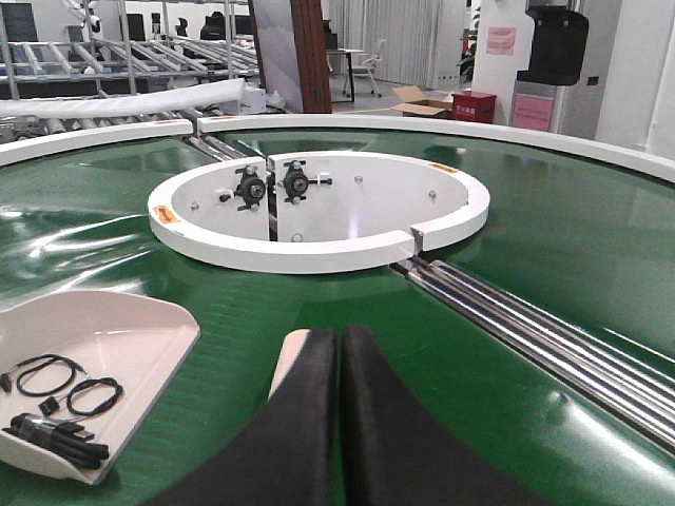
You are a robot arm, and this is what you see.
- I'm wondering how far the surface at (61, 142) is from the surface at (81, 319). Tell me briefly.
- Around 93.8 centimetres, point to point.
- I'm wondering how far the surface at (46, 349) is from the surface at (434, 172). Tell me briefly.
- Around 82.1 centimetres, point to point.
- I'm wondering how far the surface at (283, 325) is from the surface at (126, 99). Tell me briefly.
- Around 170.1 centimetres, point to point.
